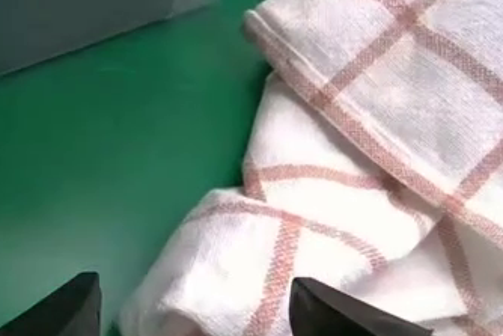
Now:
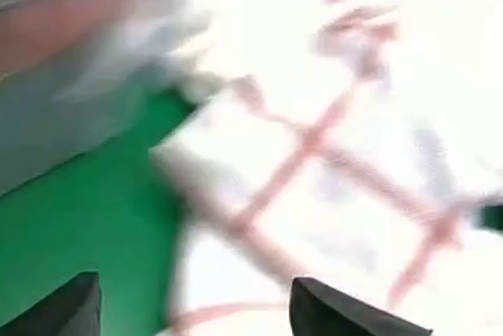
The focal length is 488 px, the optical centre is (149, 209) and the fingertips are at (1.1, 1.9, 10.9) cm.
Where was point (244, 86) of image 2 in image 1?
out of view
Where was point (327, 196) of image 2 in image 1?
[415, 77]
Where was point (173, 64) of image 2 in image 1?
out of view
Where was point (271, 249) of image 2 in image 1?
[350, 126]
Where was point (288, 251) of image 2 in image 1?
[367, 129]
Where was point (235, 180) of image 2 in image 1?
[322, 52]
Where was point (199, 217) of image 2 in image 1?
[281, 88]
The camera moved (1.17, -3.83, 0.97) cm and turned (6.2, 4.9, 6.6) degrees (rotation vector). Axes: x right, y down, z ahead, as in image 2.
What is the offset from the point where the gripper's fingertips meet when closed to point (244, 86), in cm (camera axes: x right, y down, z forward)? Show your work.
In image 1: out of view, so can't triangulate
Estimated depth ≈ 21.3 cm
Right of the camera = (x − centre x) × depth / focal length = (244 − 149) × 21.3 / 488 = 4.1 cm
Down from the camera = (y − centre y) × depth / focal length = (86 − 209) × 21.3 / 488 = -5.4 cm
Offset = (right, down, depth) − fingertips = (4.1, -5.4, 21.3) − (1.1, 1.9, 10.9) = (3.0, -7.3, 10.4) cm
Between the fingers? no
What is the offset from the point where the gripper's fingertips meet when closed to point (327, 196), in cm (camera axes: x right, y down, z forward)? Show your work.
In image 1: (415, 77)
Lens distortion: small
Without the rotation = (415, 77) rotated by (-6.2, -4.9, -6.6) degrees = (345, 111)
Shift in y = 111 − 196 = -85 px
Pixels from centre = 111 − 209 = -98 px
Depth = (focal length × move down − pixels from centre × move ahead) / shift = (488 × (-3.83) − (-98) × 0.97) / (-85) = (-1869.04 − (-95.06)) / (-85) = -1773.98 / (-85) = 20.9 cm
Right of the camera = (x − centre x) × depth / focal length = (327 − 149) × 20.9 / 488 = 7.6 cm
Down from the camera = (y − centre y) × depth / focal length = (196 − 209) × 20.9 / 488 = -0.6 cm
Offset = (right, down, depth) − fingertips = (7.6, -0.6, 20.9) − (1.1, 1.9, 10.9) = (6.5, -2.5, 10.0) cm
Between the fingers? no
